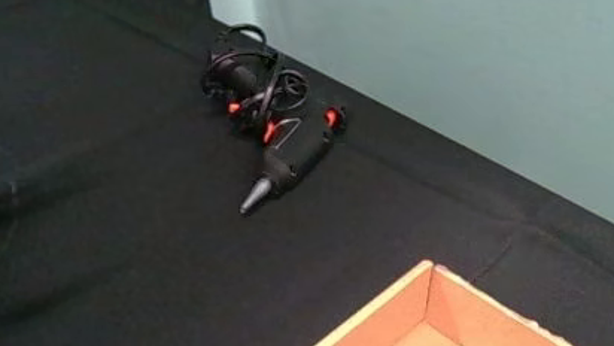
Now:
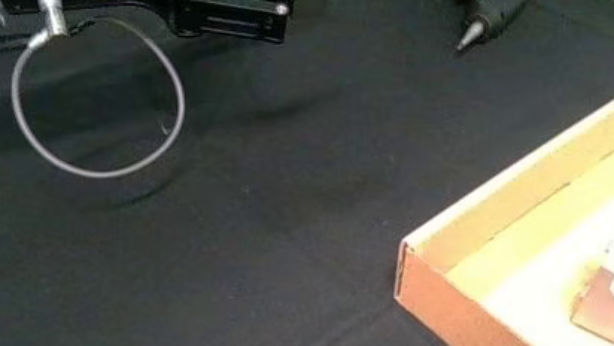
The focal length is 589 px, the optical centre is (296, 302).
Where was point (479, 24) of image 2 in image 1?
[264, 182]
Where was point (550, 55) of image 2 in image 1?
[348, 210]
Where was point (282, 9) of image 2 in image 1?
out of view
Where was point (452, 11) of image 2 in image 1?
[251, 156]
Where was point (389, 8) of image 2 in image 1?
[182, 158]
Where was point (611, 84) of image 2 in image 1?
[410, 244]
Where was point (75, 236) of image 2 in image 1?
out of view
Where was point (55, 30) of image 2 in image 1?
out of view
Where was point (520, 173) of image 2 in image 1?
out of view
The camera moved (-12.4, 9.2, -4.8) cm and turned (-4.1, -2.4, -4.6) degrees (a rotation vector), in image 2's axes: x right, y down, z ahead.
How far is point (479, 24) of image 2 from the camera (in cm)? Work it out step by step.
Match in image 1: (264, 182)
Lens distortion: small
Corrected for the turn = (264, 182) rotated by (4.1, 2.4, 4.6) degrees = (300, 136)
Shift in x = 300 - 479 = -179 px
Pixels from centre = 300 - 296 = 4 px
Depth = (focal length * move right - pixels from centre * move ahead) / shift = (589 * (-12.4) - 4 * (-4.8)) / (-179) = (-7303.6 - (-19.2)) / (-179) = -7284.4 / (-179) = 40.7 cm
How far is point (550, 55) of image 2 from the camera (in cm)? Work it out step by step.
Match in image 1: (348, 210)
Lens distortion: small
Corrected for the turn = (348, 210) rotated by (4.1, 2.4, 4.6) degrees = (383, 171)
Shift in x = 383 - 550 = -167 px
Pixels from centre = 383 - 296 = 87 px
Depth = (focal length * move right - pixels from centre * move ahead) / shift = (589 * (-12.4) - 87 * (-4.8)) / (-167) = (-7303.6 - (-417.6)) / (-167) = -6886 / (-167) = 41.2 cm
